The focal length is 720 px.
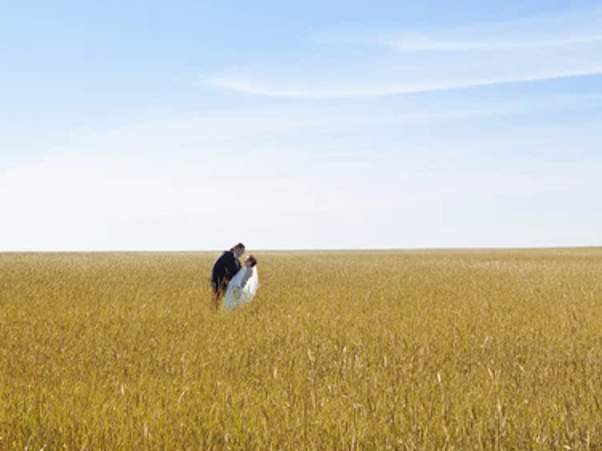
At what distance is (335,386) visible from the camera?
648 centimetres

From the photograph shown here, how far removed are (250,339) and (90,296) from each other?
6367 mm

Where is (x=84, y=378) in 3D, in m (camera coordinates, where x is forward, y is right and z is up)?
(6.72, -2.04, -1.44)

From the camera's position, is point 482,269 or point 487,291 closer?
point 487,291

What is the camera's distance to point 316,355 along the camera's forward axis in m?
8.13

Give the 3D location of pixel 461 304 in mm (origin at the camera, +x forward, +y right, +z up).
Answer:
(14140, 3014, -1489)

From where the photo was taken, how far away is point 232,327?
9.97 meters

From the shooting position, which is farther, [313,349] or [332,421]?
[313,349]

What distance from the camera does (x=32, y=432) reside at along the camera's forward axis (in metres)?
4.66

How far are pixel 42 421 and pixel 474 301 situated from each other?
10999mm

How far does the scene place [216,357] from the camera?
25.3 ft

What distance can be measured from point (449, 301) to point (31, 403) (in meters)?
10.6

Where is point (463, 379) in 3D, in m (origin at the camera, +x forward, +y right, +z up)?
(7.17, 1.53, -1.47)

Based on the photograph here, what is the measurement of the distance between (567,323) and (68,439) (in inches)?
355

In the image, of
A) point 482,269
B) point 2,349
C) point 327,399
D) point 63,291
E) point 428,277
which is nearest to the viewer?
point 327,399

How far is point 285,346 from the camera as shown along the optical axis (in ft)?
28.4

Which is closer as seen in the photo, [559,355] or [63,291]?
[559,355]

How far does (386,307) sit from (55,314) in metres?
5.76

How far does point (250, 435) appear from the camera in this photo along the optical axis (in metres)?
4.96

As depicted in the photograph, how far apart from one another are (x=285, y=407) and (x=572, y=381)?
338cm

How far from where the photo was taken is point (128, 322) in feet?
34.1

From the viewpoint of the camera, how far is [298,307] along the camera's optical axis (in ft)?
41.2

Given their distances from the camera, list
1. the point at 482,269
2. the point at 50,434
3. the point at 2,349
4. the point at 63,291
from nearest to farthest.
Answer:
the point at 50,434, the point at 2,349, the point at 63,291, the point at 482,269
